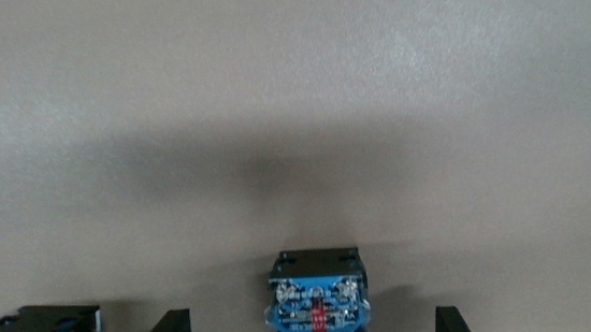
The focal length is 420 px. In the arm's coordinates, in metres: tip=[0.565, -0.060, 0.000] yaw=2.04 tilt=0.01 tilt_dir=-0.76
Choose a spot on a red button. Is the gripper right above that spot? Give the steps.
Red button: at (318, 317)
Where the gripper would land: (313, 315)
Offset right in the image ≈ 0.004 m
Offset up in the image ≈ 0.007 m
Image right, in the arm's axes = (cos(yaw), sin(yaw)) = (cos(2.04), sin(2.04)) = (-0.452, 0.892)
Image up, in the arm's axes = (-sin(yaw), cos(yaw)) = (-0.892, -0.452)
Move = offset right × image right + offset up × image up = 0.004 × (-0.452, 0.892) + 0.007 × (-0.892, -0.452) = (-0.008, 0.000) m
Goal = tip + move = (0.565, -0.060) + (-0.008, 0.000) = (0.557, -0.060) m
Length of the move = √((-0.008)² + 0.000²) = 0.008 m
Lined up (within 0.02 m)? 0.008 < 0.02, so yes
